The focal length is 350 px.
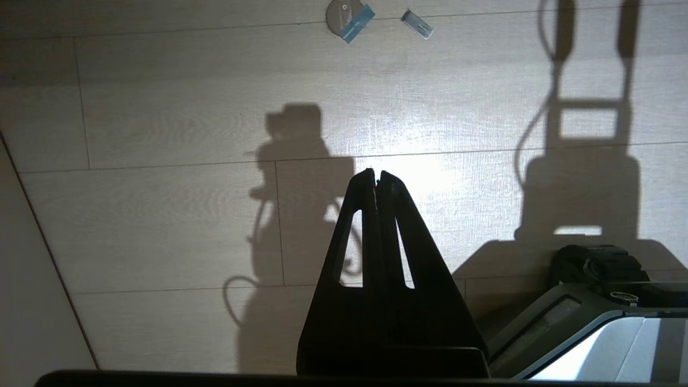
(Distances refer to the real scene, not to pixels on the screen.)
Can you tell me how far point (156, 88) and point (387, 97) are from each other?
34.8 cm

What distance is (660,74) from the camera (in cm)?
51.4

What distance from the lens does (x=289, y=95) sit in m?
0.524

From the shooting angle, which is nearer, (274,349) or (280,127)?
(280,127)

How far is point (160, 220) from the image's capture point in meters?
0.551

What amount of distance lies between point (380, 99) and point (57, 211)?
54.2 cm

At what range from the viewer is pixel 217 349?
1.905 feet

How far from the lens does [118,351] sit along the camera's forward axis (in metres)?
0.592

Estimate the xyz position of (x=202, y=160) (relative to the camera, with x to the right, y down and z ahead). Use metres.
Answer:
(-0.218, -0.056, 0.537)

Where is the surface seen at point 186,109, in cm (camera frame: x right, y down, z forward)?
(-23.9, -13.1, 52.8)

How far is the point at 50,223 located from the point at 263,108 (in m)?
0.397

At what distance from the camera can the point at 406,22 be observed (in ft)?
1.673

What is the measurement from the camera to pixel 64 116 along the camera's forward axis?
1.749ft

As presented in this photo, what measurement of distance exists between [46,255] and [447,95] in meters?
0.692

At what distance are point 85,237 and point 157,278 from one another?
5.27 inches

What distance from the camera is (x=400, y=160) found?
0.534 meters

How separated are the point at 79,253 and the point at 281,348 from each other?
1.195 ft

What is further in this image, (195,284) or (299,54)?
(195,284)

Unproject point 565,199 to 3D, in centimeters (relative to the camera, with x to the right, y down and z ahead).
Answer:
(34.1, 0.5, 53.7)

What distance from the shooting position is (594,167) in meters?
0.531

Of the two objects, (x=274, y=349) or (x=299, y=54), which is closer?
(x=299, y=54)
